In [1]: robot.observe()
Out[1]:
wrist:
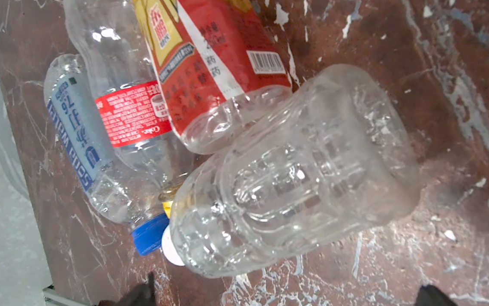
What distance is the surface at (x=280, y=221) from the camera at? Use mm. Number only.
115
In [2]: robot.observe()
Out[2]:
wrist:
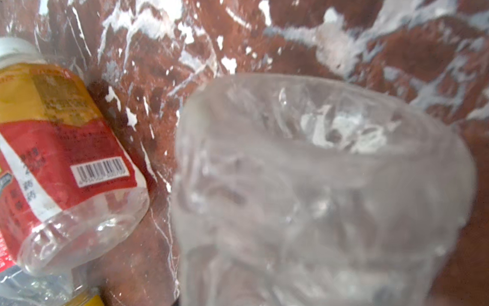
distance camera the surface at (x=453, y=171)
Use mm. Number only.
86
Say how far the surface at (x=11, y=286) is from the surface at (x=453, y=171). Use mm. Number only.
248
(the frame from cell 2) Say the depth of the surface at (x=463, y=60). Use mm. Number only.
80
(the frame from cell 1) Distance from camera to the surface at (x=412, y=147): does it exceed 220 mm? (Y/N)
N
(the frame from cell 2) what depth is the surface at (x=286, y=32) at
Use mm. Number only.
115
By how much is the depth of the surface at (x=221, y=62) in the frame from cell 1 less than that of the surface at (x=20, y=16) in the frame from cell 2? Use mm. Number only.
127
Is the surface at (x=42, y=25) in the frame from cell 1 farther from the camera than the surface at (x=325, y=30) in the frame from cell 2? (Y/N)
Y
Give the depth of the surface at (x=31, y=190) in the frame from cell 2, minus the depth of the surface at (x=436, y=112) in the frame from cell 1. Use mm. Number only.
26
